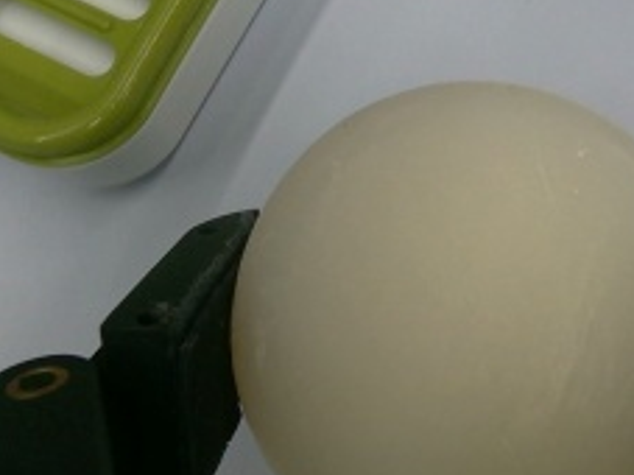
Euclidean distance the point at (431, 395) to the cream-coloured ball @ (476, 317) (mm) ... 10
the cream-coloured ball @ (476, 317)-to-point at (174, 71) depth gap (mm) ... 72
depth reading for the point at (46, 272) (mm) ... 167
